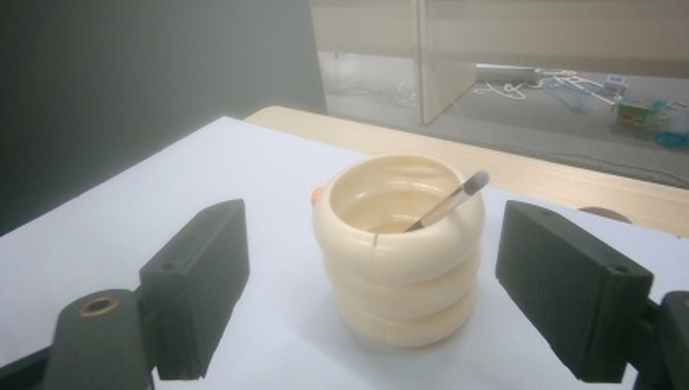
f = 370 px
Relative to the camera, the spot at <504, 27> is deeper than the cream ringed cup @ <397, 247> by 120.0 centimetres.
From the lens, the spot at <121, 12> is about 105.1 centimetres away.
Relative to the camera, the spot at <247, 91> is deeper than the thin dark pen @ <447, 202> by 124.8 centimetres.
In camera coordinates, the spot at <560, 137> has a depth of 157.6 centimetres.
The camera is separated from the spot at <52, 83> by 96.9 centimetres.
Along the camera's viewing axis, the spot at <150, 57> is 114.1 centimetres out.
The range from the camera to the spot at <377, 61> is 258.3 centimetres.
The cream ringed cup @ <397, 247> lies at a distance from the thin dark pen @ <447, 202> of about 3.7 centimetres.
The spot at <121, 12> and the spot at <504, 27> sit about 130.7 centimetres from each other.
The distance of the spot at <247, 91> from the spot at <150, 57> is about 38.1 centimetres.
